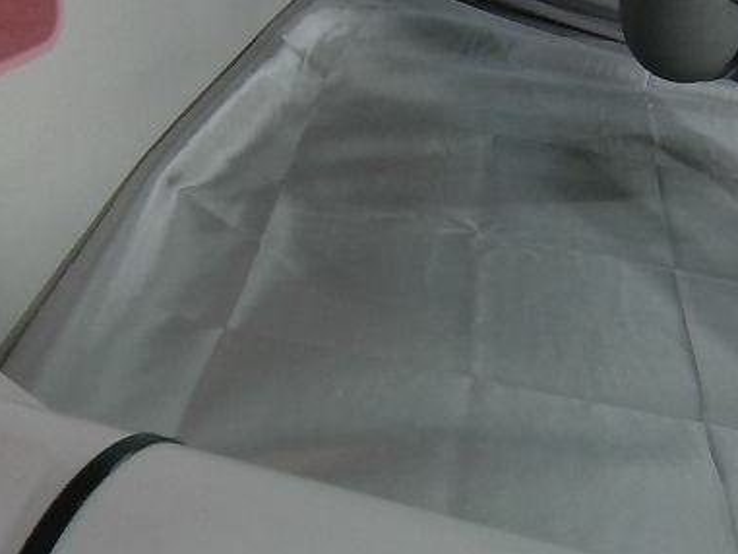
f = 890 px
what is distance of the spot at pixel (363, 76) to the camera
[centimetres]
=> roughly 101 centimetres
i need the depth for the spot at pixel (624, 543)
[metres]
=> roughly 0.55 metres
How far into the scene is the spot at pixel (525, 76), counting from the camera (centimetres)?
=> roughly 111 centimetres
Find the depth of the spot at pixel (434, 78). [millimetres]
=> roughly 1051 millimetres
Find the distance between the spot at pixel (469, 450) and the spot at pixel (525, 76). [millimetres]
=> roughly 645 millimetres
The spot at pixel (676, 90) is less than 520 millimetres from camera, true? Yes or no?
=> no
